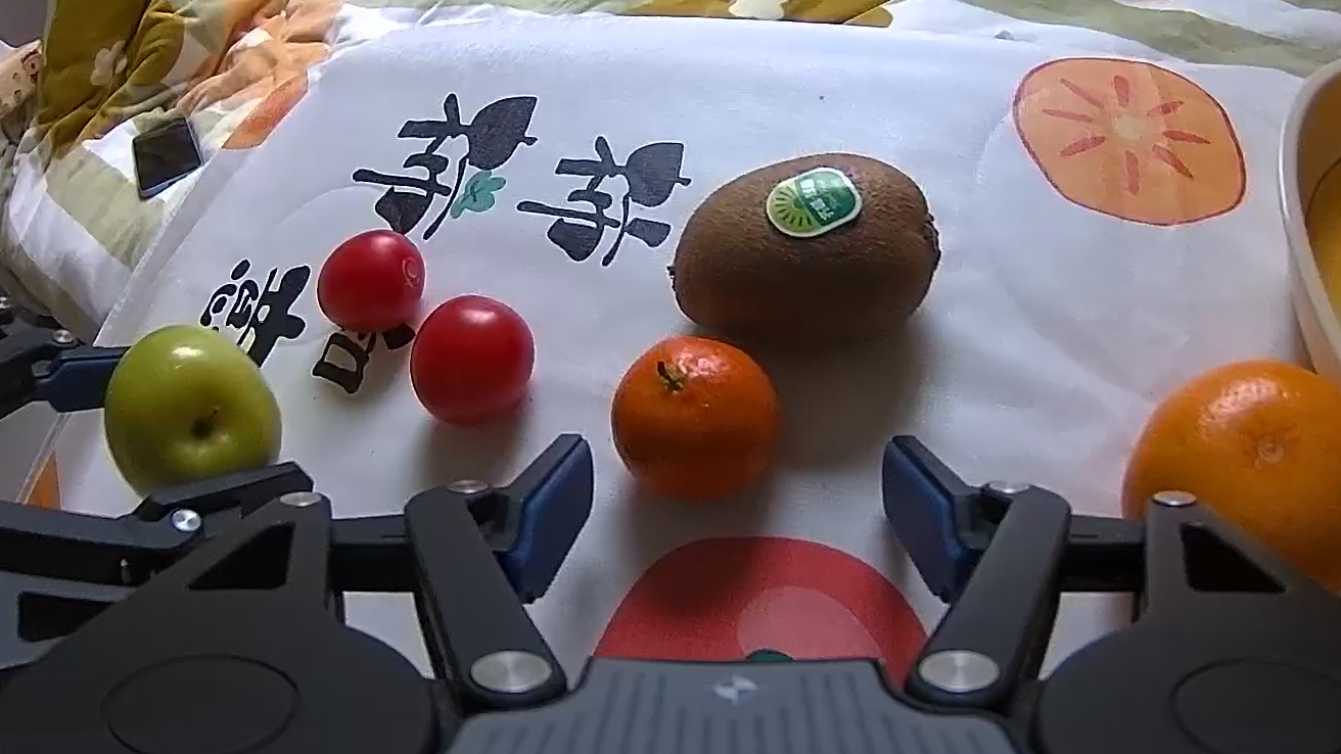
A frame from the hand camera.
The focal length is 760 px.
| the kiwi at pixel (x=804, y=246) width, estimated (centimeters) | 4.6 |
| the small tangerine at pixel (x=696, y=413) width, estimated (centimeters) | 3.6 |
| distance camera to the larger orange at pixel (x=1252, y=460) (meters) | 0.113 |
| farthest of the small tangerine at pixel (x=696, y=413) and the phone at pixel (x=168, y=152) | phone |
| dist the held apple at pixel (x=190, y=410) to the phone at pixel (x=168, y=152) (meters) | 0.690 |
